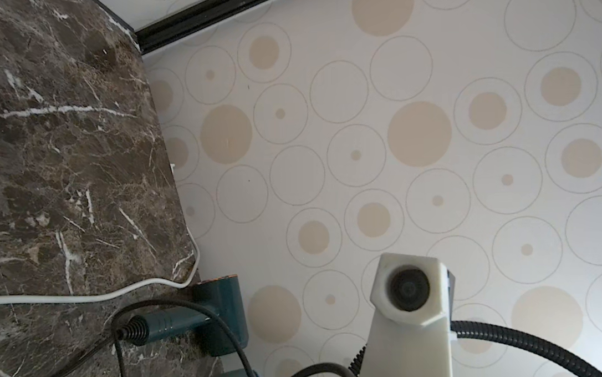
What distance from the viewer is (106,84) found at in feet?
1.724

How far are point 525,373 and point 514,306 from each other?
10.7 cm

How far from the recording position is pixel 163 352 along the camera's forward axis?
0.463 m

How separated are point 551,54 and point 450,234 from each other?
0.313m

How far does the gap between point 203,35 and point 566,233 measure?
2.349 feet

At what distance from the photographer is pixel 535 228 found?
0.635m

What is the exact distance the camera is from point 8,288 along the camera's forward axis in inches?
11.26

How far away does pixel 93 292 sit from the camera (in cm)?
37.7

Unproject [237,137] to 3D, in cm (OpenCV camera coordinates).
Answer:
(-12.4, -8.7, 71.5)

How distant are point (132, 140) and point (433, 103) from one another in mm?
497

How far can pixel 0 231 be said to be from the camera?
0.970ft

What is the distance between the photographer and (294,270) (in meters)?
0.684

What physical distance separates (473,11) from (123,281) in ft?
2.211

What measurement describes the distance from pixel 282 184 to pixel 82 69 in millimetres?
358

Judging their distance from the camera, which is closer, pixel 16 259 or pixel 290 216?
pixel 16 259

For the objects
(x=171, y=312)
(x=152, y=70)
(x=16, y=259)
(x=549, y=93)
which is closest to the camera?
(x=16, y=259)

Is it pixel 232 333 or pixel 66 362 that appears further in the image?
pixel 232 333

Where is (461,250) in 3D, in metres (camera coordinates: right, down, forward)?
(0.271, 0.102, 0.648)

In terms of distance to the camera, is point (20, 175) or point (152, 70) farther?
point (152, 70)

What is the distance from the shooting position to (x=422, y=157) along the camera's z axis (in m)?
0.666

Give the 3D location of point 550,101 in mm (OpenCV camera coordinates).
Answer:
(401, -127, 646)

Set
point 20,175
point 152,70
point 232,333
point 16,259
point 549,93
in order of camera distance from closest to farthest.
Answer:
point 16,259, point 20,175, point 232,333, point 549,93, point 152,70

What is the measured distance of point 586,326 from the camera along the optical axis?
616mm
